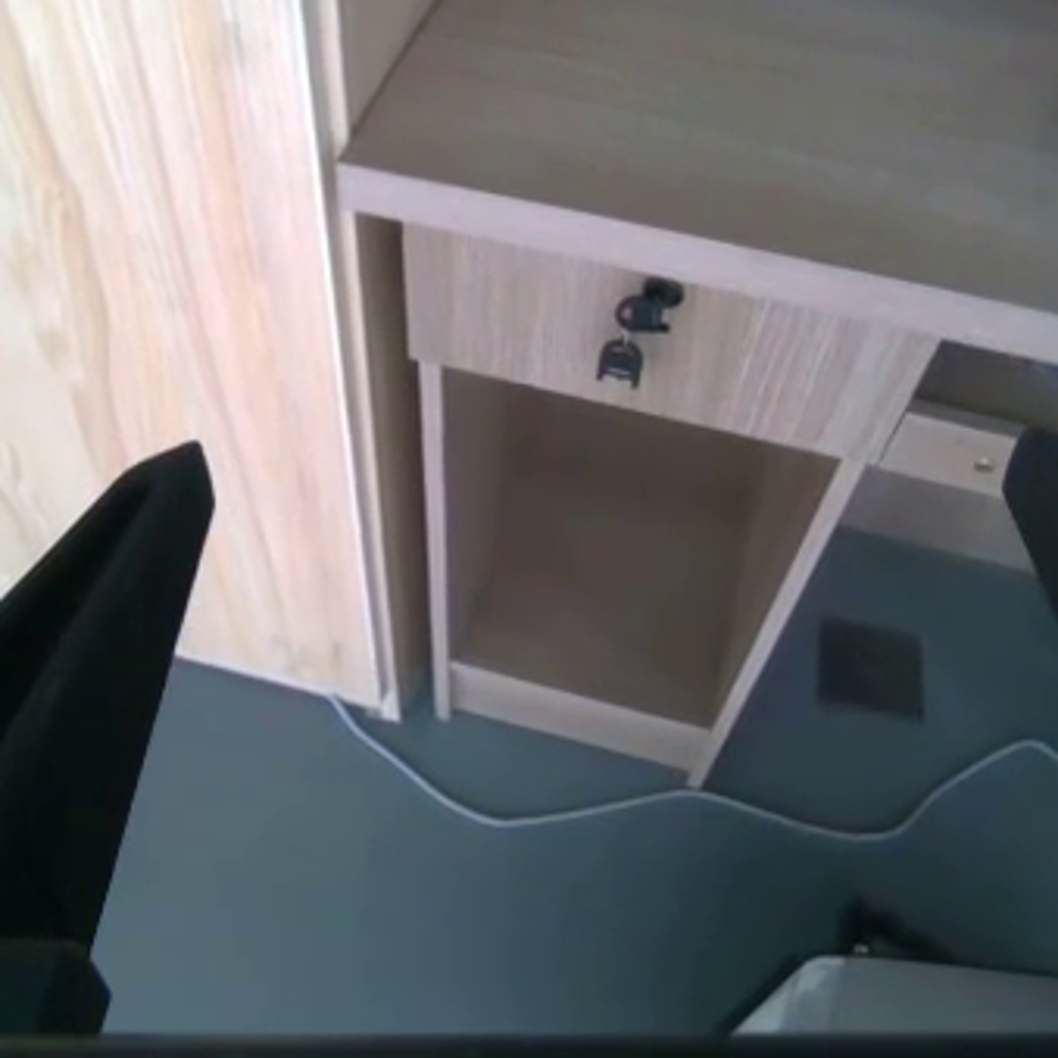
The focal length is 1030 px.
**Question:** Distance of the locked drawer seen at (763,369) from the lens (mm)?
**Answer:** 552 millimetres

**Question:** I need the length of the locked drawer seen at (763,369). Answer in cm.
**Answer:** 27.4 centimetres

